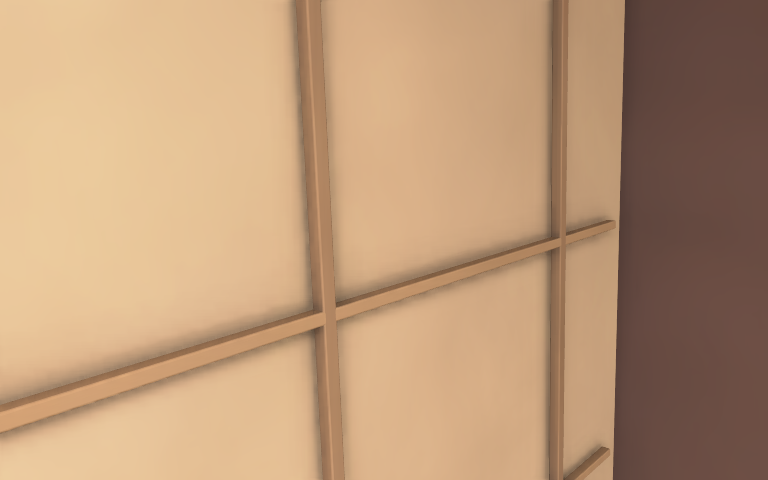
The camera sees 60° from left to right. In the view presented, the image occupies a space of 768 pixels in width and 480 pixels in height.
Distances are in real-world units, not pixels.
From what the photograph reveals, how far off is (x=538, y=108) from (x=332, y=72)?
33.6 cm

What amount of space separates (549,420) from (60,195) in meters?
0.69

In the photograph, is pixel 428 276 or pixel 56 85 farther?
pixel 428 276

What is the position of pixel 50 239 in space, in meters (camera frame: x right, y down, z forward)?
(-0.197, 0.000, 0.392)

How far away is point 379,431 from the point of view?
2.064 feet

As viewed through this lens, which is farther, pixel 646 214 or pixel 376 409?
pixel 646 214

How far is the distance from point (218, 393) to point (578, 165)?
58.5 centimetres

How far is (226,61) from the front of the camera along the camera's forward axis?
469 millimetres

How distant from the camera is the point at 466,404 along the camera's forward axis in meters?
0.73

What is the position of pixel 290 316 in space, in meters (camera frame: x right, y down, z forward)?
(-0.075, 0.061, 0.530)

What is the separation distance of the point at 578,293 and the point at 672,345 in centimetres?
22.4

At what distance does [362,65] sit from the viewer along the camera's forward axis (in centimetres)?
56.9

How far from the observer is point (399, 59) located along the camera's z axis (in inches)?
23.73

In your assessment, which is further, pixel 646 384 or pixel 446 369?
pixel 646 384

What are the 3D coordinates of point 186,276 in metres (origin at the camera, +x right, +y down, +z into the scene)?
(-0.137, 0.025, 0.461)

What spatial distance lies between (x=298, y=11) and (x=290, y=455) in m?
0.35

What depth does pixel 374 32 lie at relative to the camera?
57.6cm

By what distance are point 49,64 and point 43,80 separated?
0.033 feet

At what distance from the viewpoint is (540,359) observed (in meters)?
0.85

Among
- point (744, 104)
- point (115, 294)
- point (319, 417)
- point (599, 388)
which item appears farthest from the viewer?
point (599, 388)

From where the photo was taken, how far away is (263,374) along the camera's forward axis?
519 mm

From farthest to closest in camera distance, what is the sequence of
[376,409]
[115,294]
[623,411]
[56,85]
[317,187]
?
[623,411] → [376,409] → [317,187] → [115,294] → [56,85]

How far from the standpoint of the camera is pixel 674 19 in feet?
3.11
